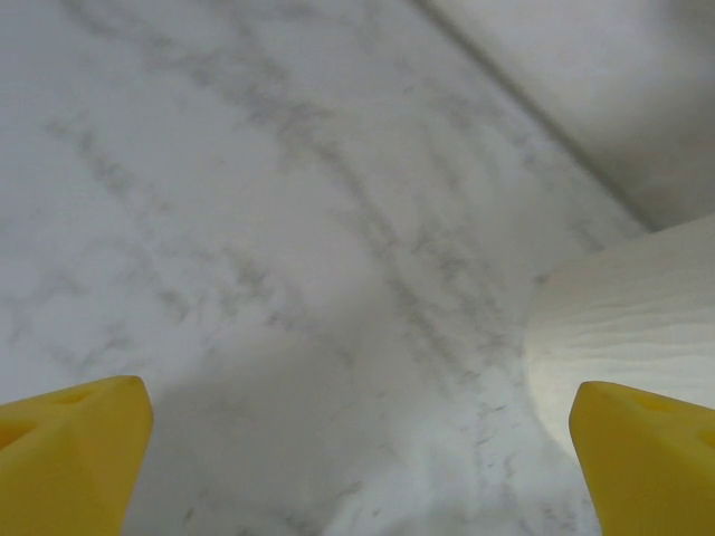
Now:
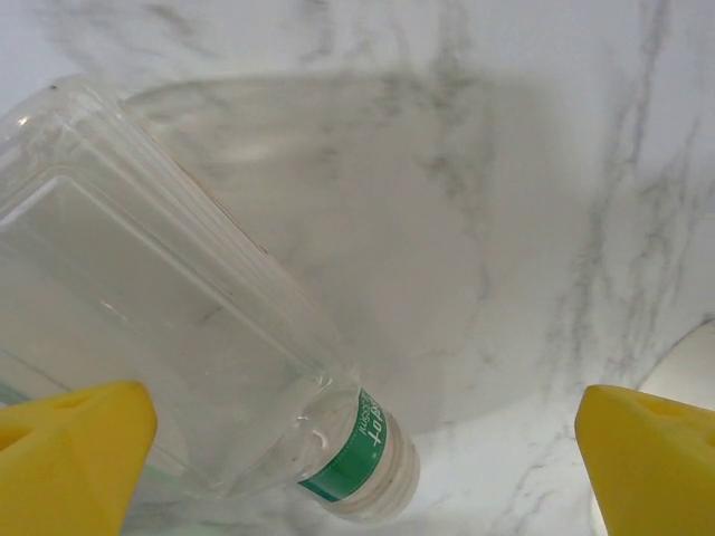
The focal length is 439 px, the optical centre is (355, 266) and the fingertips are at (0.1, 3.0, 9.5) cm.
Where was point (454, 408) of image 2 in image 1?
[379, 435]
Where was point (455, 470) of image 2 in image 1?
[415, 473]
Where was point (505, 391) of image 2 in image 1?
[410, 407]
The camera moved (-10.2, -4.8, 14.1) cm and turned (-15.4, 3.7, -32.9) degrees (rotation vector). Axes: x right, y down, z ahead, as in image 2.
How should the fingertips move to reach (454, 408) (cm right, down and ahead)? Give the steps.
Same point in image 1: (379, 435)
Lens distortion: small
Without the rotation = (379, 435) rotated by (15.4, -3.7, 32.9) degrees = (293, 295)
Shift in x = 293 - 454 = -161 px
Pixels from centre = 293 - 355 = -62 px
Depth = (focal length · move right - pixels from centre · move ahead) / shift = (439 · (-10.2) - (-62) · 14.1) / (-161) = (-4477.8 - (-874.2)) / (-161) = -3603.6 / (-161) = 22.4 cm
Right of the camera = (x - centre x) · depth / focal length = (454 - 355) · 22.4 / 439 = 5.1 cm
Down from the camera = (y - centre y) · depth / focal length = (408 - 266) · 22.4 / 439 = 7.2 cm
Offset = (right, down, depth) - fingertips = (5.1, 7.2, 22.4) - (0.1, 3.0, 9.5) = (5.0, 4.2, 12.9) cm
Between the fingers? no
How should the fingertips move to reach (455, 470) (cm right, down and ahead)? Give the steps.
Same point in image 1: (415, 473)
Lens distortion: small
Without the rotation = (415, 473) rotated by (15.4, -3.7, 32.9) degrees = (304, 340)
Shift in x = 304 - 455 = -151 px
Pixels from centre = 304 - 355 = -51 px
Depth = (focal length · move right - pixels from centre · move ahead) / shift = (439 · (-10.2) - (-51) · 14.1) / (-151) = (-4477.8 - (-719.1)) / (-151) = -3758.7 / (-151) = 24.9 cm
Right of the camera = (x - centre x) · depth / focal length = (455 - 355) · 24.9 / 439 = 5.7 cm
Down from the camera = (y - centre y) · depth / focal length = (470 - 266) · 24.9 / 439 = 11.6 cm
Offset = (right, down, depth) - fingertips = (5.7, 11.6, 24.9) - (0.1, 3.0, 9.5) = (5.6, 8.6, 15.4) cm
Between the fingers? no
